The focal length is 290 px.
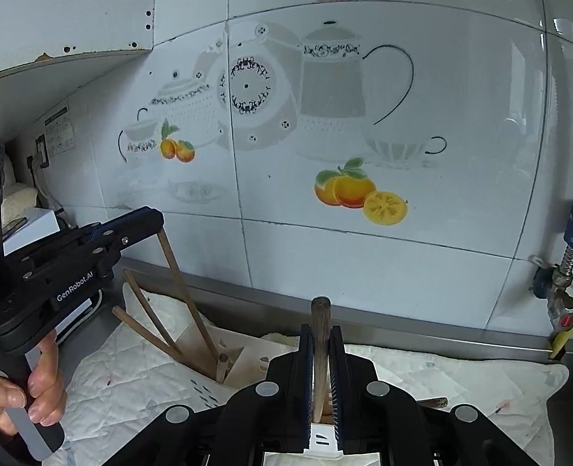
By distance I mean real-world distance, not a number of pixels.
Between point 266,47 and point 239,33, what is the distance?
0.041m

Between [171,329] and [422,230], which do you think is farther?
[171,329]

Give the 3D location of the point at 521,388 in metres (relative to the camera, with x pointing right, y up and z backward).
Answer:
(0.326, -0.211, -0.257)

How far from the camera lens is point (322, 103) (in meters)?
0.266

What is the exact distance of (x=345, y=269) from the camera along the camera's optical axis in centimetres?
34.0

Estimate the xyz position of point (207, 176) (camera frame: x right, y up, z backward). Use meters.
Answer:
(-0.104, 0.074, -0.361)

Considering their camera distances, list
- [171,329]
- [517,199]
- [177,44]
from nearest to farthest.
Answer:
[517,199] → [177,44] → [171,329]

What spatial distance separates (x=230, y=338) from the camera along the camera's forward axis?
0.300 m

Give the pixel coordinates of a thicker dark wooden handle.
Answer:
(321,313)

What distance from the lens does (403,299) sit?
32.5 cm

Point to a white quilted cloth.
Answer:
(458, 393)

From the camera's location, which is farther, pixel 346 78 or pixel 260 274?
pixel 260 274

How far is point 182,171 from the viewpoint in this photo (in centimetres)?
37.4

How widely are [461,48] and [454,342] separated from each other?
0.329m

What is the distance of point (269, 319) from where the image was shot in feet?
1.303

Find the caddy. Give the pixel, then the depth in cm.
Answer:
(247, 365), 27.8 cm

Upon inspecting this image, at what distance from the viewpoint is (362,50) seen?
0.747 feet

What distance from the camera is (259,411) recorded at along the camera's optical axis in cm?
6.1

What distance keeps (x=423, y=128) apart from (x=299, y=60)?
13.9 centimetres

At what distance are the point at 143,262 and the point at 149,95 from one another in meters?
0.309
